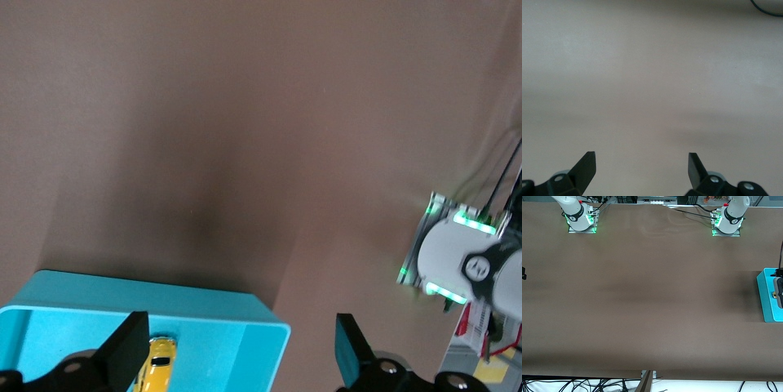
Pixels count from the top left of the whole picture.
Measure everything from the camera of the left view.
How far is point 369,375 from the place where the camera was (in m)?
0.100

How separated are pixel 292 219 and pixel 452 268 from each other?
0.326 metres

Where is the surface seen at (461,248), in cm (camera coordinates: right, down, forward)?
(36.4, 9.0, 57.7)

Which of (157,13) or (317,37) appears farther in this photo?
(317,37)

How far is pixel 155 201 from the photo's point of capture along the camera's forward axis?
1.353ft

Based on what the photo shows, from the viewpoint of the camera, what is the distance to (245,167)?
0.453 meters

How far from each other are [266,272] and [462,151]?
46.7 cm

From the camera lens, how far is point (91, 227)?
1.274 ft

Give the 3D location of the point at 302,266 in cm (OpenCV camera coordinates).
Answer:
(6.5, 11.3, 53.2)

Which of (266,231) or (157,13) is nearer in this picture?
(157,13)

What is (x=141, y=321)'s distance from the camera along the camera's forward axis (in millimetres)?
141

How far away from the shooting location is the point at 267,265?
0.504m

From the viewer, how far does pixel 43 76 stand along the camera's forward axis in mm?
337

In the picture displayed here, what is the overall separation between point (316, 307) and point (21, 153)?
1.599 ft

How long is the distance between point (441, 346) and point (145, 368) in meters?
0.683

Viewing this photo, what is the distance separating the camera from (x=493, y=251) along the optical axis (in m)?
0.540

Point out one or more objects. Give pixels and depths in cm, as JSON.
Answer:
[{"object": "yellow beetle car", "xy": [157, 366], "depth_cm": 43.3}]

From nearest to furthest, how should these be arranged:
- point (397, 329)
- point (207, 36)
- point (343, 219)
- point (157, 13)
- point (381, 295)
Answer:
point (157, 13), point (207, 36), point (343, 219), point (381, 295), point (397, 329)
